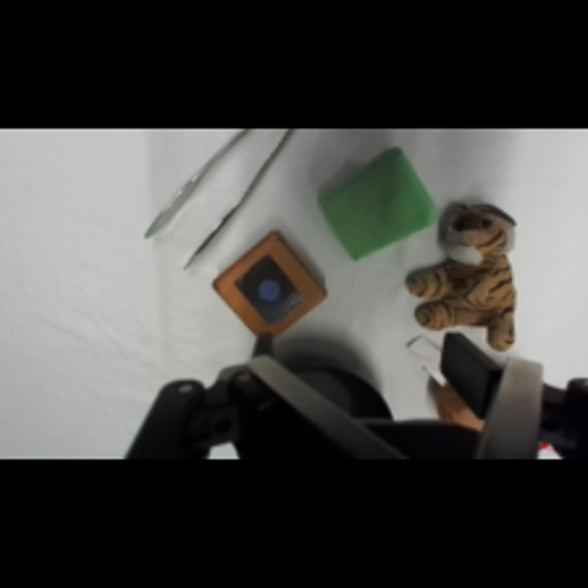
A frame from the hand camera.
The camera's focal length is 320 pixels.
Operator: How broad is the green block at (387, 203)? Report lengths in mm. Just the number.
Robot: 93
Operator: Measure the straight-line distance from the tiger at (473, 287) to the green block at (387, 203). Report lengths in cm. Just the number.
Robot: 12.4
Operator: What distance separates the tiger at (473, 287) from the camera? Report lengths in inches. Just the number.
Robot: 12.6
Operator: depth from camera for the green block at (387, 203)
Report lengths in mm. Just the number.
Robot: 298
